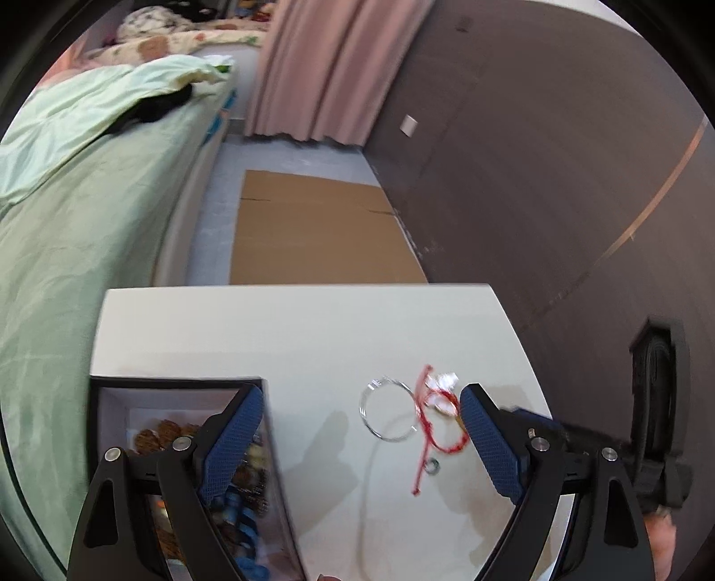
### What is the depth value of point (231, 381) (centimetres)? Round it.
13 centimetres

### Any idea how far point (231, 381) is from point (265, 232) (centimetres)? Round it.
85 centimetres

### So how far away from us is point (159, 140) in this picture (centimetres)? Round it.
32 centimetres

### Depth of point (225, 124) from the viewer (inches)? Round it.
36 inches

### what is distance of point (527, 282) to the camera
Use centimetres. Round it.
62 centimetres

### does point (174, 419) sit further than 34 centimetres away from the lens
no

